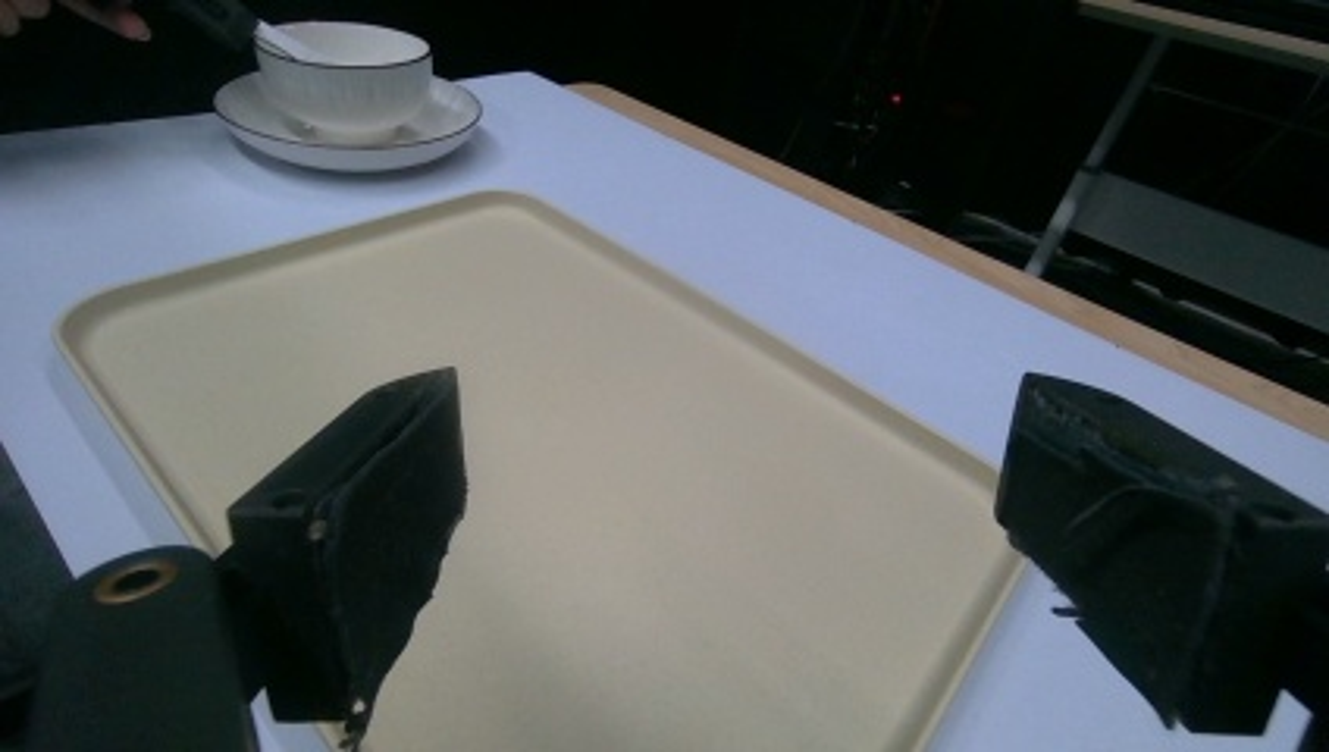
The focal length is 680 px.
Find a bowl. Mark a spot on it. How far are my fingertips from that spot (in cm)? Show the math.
Where the fingertips would meet: at (717, 415), depth: about 11.2 cm
Bowl: at (352, 95), depth: about 44.0 cm
Ahead = object depth - fingertip depth = 44.0 - 11.2 = 32.8 cm
Right of the fingertips: about -21.1 cm
Down from the fingertips: about -18.9 cm
Distance = sqrt(ahead^2 + right^2 + down^2) = sqrt(32.8^2 + (-21.1)^2 + (-18.9)^2) = 43.3 cm
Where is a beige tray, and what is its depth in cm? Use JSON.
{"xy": [731, 562], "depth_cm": 26.1}
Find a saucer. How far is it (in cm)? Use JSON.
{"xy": [264, 130], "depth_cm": 46.1}
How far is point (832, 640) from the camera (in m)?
0.240
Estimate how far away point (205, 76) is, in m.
0.563
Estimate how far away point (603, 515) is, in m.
0.270
